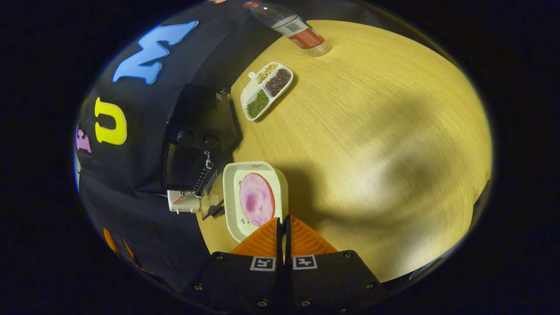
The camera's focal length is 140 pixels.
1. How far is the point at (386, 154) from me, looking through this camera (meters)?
0.132 m
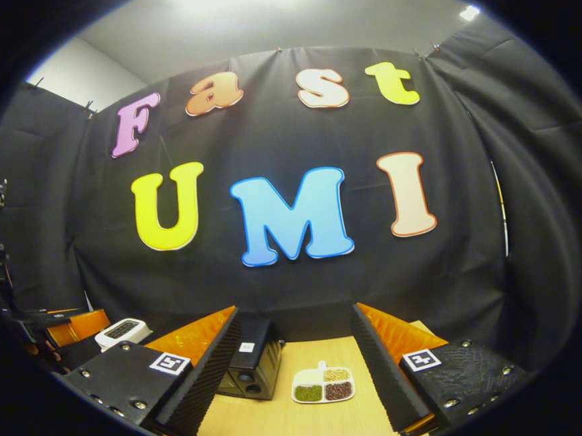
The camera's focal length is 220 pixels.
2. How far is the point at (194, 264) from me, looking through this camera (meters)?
0.689 m
